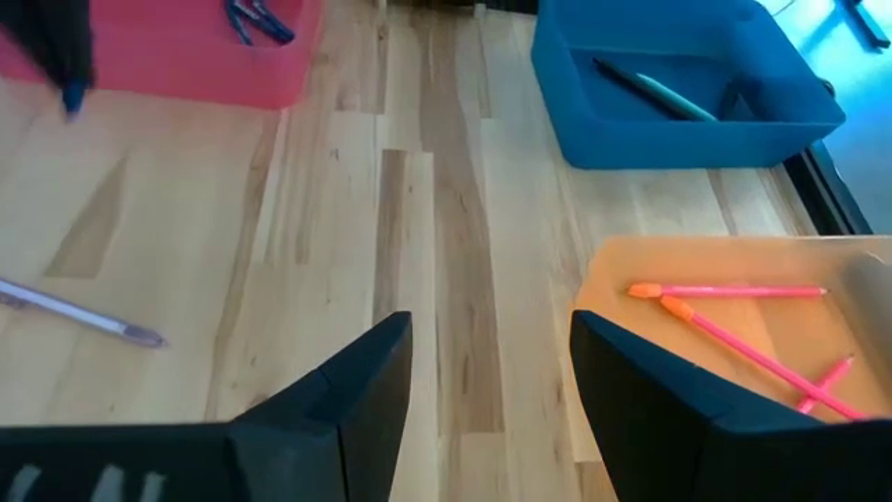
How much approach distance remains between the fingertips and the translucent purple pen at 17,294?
0.155 meters
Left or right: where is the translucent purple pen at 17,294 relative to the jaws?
left
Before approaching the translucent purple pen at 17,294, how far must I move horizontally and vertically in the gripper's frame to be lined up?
left: 0.284 meters; down: 0.067 meters
